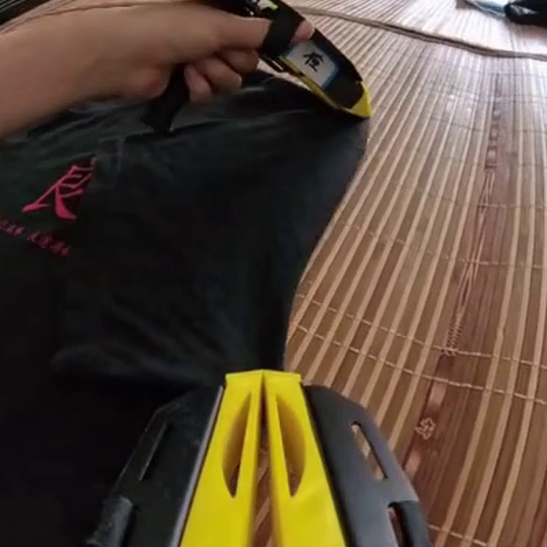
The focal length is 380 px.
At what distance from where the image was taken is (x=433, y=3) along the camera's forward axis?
30.40 inches

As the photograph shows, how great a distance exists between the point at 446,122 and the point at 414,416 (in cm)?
34.2

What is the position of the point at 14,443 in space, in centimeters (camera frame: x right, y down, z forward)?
(-17.4, 10.8, 20.5)

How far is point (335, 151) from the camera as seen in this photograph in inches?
14.05

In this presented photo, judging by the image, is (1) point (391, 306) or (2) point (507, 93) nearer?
(1) point (391, 306)

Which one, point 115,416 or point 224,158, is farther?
point 224,158

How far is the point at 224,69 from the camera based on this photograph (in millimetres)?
283

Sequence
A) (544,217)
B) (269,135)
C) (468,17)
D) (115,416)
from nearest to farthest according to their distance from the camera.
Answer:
(115,416)
(544,217)
(269,135)
(468,17)

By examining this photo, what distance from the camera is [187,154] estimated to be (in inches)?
14.08

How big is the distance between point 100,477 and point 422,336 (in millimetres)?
223

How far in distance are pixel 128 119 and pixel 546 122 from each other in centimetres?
48.9

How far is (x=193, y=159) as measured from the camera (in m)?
0.352

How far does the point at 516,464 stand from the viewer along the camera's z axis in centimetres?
17.1

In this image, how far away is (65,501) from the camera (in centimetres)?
18.3

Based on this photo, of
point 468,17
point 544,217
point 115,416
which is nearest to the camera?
point 115,416

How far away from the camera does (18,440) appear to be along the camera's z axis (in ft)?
0.677

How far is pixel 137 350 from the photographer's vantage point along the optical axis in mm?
239

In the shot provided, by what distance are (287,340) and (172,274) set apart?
0.315ft

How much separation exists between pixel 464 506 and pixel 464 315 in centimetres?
12.8

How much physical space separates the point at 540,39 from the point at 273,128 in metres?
0.704

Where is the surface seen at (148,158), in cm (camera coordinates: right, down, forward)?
(-11.9, -11.3, 35.7)

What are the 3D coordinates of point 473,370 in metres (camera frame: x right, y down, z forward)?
(0.126, 0.058, 0.218)

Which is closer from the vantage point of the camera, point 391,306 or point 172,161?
point 391,306
